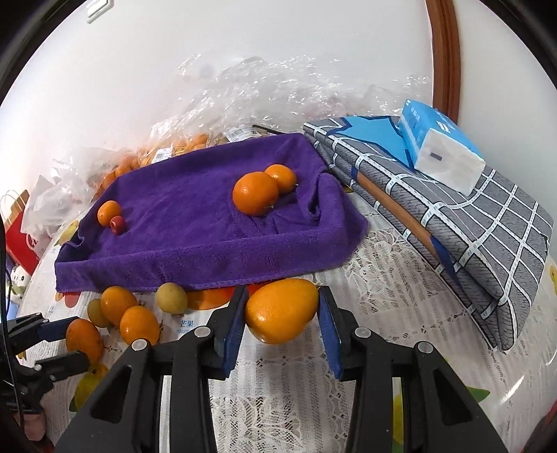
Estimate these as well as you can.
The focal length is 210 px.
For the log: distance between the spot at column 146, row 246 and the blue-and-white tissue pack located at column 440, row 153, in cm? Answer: 33.1
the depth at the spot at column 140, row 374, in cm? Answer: 4.9
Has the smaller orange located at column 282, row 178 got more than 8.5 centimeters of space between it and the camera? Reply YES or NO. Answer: YES
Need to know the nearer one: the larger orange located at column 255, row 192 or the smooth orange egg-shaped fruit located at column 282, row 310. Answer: smooth orange egg-shaped fruit
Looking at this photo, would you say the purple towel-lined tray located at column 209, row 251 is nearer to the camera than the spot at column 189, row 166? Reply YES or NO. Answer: YES
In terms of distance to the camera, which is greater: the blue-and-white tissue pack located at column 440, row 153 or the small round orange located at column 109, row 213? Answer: small round orange
